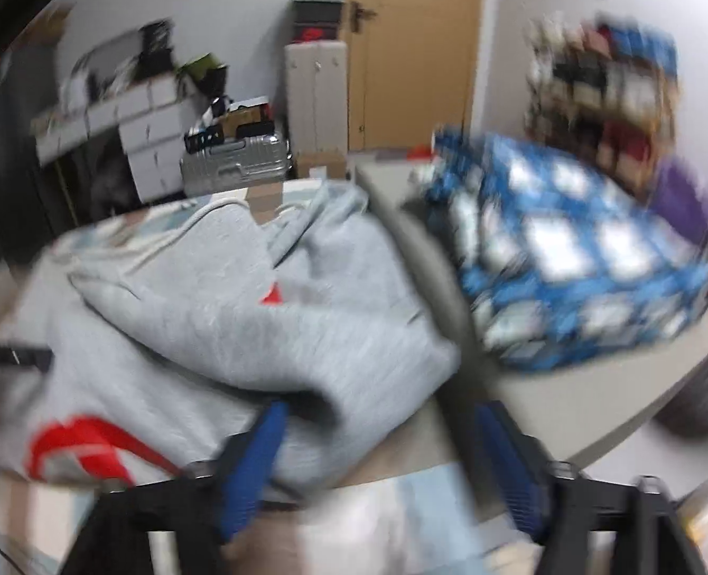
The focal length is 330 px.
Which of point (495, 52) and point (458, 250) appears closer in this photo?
point (458, 250)

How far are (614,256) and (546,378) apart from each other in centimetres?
12.9

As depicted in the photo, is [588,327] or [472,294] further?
[472,294]

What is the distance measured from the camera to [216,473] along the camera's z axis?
0.224ft

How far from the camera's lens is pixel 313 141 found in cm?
145.2

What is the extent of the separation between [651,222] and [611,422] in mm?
257

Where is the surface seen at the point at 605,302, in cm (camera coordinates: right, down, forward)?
(16.4, 0.7, 16.6)

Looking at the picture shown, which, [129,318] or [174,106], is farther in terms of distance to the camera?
[174,106]

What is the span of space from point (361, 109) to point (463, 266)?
186.3 cm

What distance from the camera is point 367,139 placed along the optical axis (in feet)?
6.177

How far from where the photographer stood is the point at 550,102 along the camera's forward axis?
0.966 meters

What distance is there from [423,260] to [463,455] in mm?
150

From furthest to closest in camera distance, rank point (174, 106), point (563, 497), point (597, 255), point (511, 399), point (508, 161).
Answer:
point (174, 106) → point (508, 161) → point (597, 255) → point (511, 399) → point (563, 497)

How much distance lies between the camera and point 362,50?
1506mm

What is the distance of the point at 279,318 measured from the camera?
153mm

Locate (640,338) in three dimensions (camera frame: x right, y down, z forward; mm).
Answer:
(211, 34, 169)

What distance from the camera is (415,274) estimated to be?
263mm

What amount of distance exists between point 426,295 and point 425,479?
135 millimetres

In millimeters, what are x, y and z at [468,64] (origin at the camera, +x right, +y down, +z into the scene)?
(674, -1435, 1605)

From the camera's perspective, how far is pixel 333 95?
1.331m

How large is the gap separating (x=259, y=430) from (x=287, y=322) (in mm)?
68

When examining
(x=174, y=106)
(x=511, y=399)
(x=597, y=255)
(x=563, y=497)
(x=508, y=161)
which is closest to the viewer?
(x=563, y=497)

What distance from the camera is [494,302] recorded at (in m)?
0.181
